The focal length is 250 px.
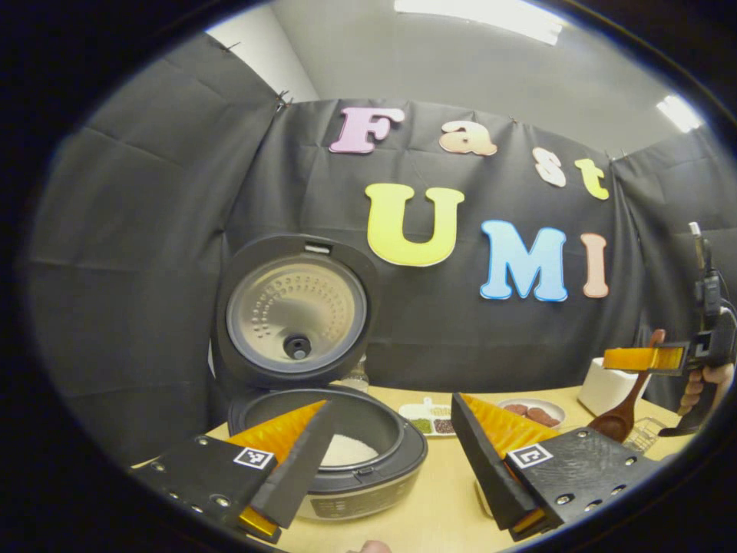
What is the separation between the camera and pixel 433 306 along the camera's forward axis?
81.9 centimetres

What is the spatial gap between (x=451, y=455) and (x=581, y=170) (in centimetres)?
139.6

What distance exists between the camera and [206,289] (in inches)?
30.30

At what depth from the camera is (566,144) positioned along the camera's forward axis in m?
0.747

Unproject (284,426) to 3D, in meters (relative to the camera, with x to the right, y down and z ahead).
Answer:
(-0.049, 0.091, 0.104)

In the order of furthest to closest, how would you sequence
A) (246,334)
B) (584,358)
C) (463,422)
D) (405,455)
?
(584,358), (246,334), (405,455), (463,422)

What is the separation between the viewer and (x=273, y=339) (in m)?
0.367

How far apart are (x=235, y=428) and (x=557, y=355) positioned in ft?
3.546

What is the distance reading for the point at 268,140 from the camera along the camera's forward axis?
3.138 feet

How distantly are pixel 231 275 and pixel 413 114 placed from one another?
1155 mm

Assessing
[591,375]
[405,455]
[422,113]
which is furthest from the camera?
[422,113]

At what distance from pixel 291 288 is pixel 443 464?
48.4cm

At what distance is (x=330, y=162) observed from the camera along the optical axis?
3.080ft

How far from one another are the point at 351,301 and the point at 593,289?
3.445ft

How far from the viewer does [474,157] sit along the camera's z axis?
33.32 inches

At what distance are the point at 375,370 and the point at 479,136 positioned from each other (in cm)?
120.1

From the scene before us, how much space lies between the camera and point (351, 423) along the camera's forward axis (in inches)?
14.71

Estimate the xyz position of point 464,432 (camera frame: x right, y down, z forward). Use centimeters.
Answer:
(4.9, 9.6, 9.8)

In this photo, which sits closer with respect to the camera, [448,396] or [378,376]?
[448,396]

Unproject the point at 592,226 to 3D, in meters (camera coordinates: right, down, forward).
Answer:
(0.998, -0.267, 0.736)

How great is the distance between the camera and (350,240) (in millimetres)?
880

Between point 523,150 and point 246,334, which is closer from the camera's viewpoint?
point 246,334

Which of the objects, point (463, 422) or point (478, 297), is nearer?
point (463, 422)
